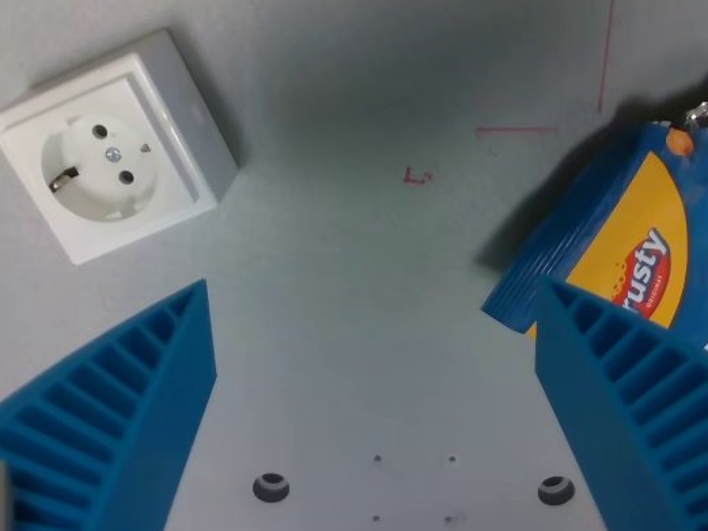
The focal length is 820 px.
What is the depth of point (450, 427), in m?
0.370
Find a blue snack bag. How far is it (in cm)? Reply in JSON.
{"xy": [674, 227], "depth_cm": 30.0}
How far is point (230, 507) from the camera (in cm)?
38.8
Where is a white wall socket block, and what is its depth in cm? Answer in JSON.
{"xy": [118, 152], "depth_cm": 29.0}
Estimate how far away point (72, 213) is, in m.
0.283
